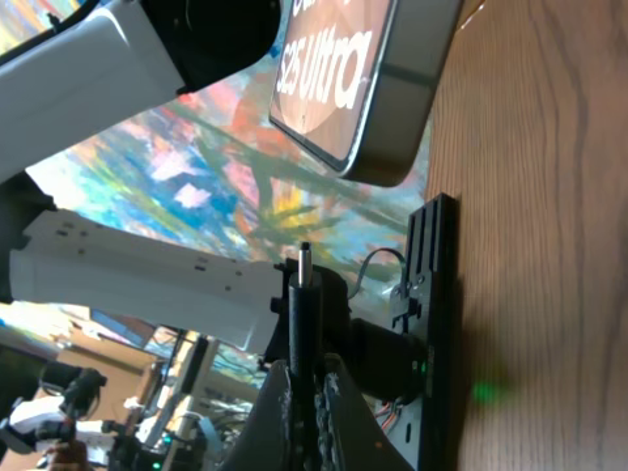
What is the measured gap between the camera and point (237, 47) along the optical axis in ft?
0.697

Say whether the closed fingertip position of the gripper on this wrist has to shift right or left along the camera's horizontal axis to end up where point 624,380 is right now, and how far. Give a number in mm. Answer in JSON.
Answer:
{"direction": "right", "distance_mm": 184}

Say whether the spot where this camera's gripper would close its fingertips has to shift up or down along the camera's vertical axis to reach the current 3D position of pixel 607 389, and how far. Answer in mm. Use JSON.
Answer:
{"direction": "down", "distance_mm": 57}

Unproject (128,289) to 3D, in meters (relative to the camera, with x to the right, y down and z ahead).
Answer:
(-0.134, 0.039, 0.301)

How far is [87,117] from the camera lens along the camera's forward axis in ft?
0.766

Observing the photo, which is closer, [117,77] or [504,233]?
[117,77]

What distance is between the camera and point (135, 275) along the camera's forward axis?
0.303m

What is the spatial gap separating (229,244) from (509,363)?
126.6 centimetres

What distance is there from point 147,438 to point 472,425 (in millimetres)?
1416

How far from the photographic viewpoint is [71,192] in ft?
4.806

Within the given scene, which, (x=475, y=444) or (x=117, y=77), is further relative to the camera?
(x=475, y=444)

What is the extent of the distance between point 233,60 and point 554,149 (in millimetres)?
305

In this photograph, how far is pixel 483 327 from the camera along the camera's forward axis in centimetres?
37.2

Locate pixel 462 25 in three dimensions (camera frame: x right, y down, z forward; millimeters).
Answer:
(239, -340, 692)

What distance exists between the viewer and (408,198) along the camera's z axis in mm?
1088

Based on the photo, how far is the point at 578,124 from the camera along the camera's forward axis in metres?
0.369

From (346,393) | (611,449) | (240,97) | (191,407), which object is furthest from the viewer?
(191,407)

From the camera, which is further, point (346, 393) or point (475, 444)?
point (475, 444)

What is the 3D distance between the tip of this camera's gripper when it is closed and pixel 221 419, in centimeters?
148.7

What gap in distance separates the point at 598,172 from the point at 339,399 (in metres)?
0.341

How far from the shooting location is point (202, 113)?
100.4cm

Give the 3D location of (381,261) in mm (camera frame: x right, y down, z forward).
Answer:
(212, 81, 1362)

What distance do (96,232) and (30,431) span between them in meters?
1.066

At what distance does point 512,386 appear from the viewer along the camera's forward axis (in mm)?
320

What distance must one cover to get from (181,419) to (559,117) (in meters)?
1.317

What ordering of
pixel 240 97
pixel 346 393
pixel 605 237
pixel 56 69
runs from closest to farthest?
pixel 346 393 < pixel 56 69 < pixel 605 237 < pixel 240 97

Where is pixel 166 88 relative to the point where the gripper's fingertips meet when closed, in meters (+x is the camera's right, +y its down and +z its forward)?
(-0.074, -0.113, 0.128)
